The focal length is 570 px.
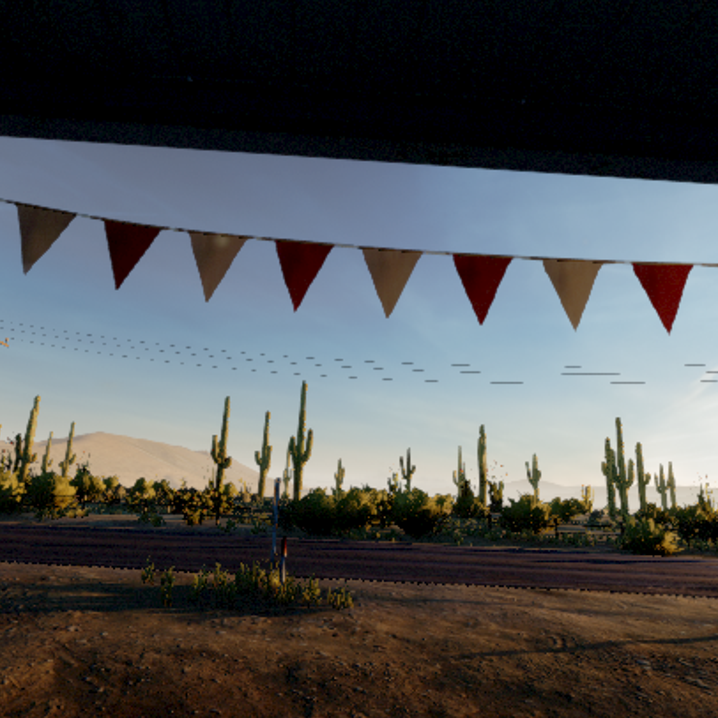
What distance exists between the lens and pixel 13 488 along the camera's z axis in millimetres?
24174

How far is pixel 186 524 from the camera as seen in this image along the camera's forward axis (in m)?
21.6

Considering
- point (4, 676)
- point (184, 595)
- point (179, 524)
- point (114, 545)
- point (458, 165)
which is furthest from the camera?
point (179, 524)

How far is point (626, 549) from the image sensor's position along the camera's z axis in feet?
69.0

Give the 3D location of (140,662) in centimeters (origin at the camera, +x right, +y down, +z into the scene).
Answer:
(-218, 299, 549)

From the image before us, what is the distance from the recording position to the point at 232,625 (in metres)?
7.11

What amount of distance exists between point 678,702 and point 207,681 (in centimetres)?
435

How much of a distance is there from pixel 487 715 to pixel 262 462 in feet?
206

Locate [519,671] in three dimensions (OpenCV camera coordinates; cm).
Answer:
(163, 325, 613)

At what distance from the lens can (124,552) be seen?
1225 cm

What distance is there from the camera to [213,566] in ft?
36.1

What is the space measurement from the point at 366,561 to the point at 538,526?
1266 cm

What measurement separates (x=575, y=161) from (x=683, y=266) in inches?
35.0

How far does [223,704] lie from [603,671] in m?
4.11

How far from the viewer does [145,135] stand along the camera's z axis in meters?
3.38

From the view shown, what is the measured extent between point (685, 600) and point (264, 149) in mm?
11260

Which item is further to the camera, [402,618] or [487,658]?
[402,618]

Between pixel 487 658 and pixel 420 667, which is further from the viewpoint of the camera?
pixel 487 658

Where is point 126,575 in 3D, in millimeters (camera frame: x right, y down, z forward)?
(-4173, 3838, 9811)

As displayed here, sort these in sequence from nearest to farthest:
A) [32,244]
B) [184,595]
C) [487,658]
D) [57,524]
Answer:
1. [32,244]
2. [487,658]
3. [184,595]
4. [57,524]

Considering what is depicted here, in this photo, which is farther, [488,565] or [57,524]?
[57,524]

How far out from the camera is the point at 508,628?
26.1 ft

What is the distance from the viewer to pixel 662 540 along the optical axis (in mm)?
21166
